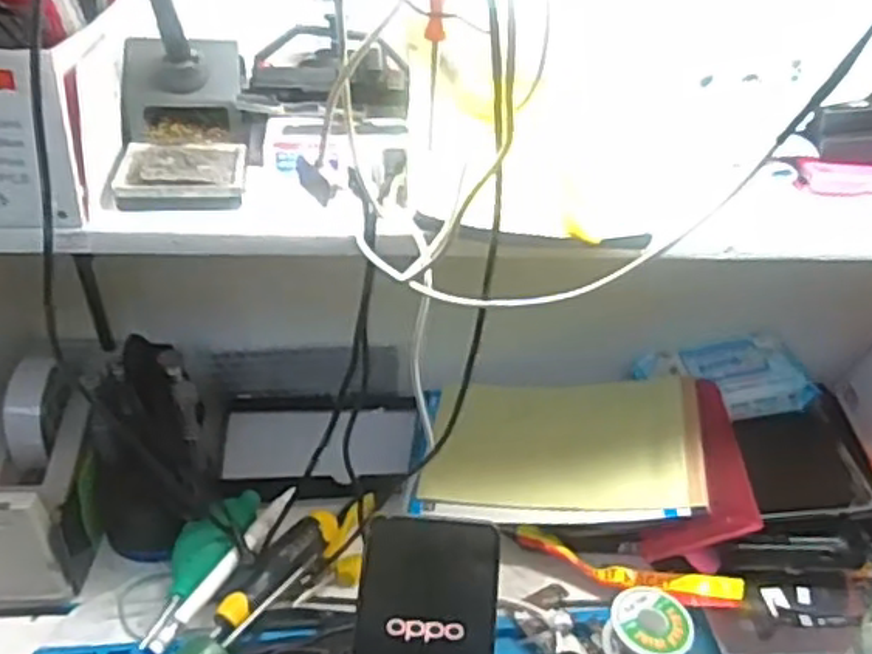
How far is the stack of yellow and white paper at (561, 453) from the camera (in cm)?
67.7
